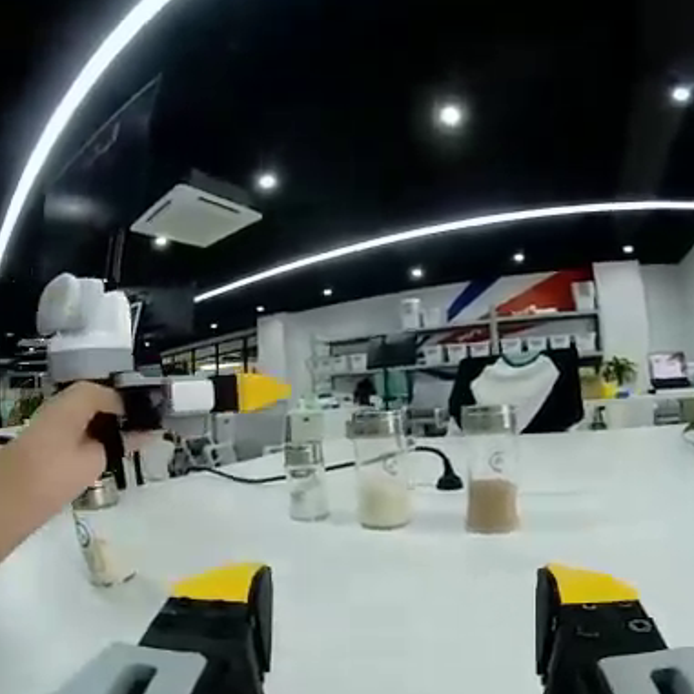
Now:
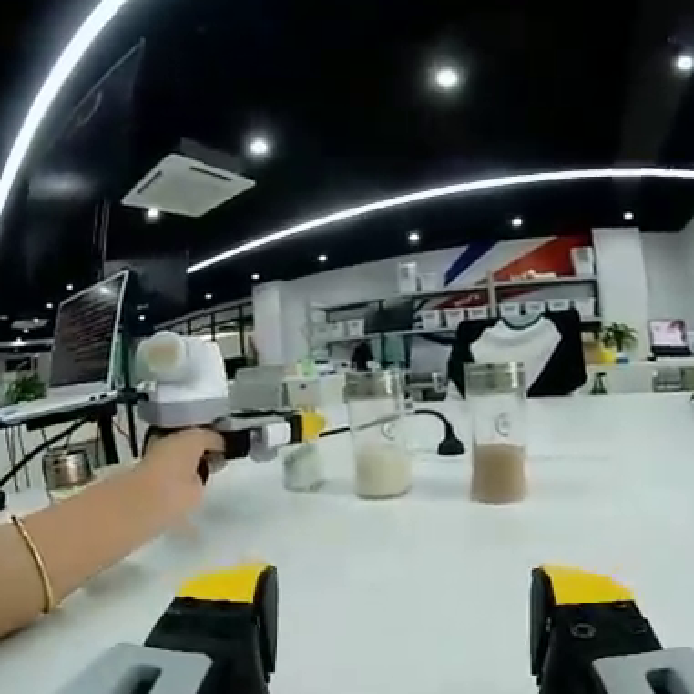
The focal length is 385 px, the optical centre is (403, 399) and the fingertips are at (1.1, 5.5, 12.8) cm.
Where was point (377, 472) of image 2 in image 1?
[380, 504]
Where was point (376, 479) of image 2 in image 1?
[378, 511]
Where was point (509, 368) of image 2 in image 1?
[501, 411]
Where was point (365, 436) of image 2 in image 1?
[368, 470]
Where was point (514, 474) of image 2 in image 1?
[508, 507]
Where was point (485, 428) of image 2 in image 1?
[480, 465]
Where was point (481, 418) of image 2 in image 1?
[477, 455]
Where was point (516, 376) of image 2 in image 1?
[508, 417]
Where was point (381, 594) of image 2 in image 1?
[383, 611]
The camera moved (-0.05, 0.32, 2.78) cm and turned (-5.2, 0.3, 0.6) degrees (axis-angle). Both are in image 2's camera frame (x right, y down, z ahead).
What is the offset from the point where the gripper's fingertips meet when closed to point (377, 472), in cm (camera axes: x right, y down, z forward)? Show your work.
Same point in image 1: (380, 504)
Lens distortion: small
Without the rotation = (380, 504) rotated by (5.2, -0.3, -0.6) degrees = (379, 468)
Shift in y = 468 - 472 = -4 px, too small to triangulate
Estimated depth ≈ 35.7 cm
Right of the camera = (x - centre x) × depth / focal length = (377 - 403) × 35.7 / 385 = -2.4 cm
Down from the camera = (y - centre y) × depth / focal length = (472 - 399) × 35.7 / 385 = 6.8 cm
From the fingertips = (right, down, depth) - fingertips = (-2.4, 6.8, 35.7) - (1.1, 5.5, 12.8) = (-3.5, 1.3, 22.9) cm
Between the fingers? no
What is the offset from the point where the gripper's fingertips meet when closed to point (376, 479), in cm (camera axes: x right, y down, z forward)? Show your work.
Same point in image 1: (378, 511)
Lens distortion: small
Without the rotation = (378, 511) rotated by (5.2, -0.3, -0.6) degrees = (378, 474)
Shift in y = 474 - 479 = -5 px, too small to triangulate
Estimated depth ≈ 35.8 cm
Right of the camera ≈ -2.5 cm
Down from the camera ≈ 7.6 cm
From the fingertips = (right, down, depth) - fingertips = (-2.5, 7.6, 35.8) - (1.1, 5.5, 12.8) = (-3.6, 2.1, 23.0) cm
Between the fingers? no
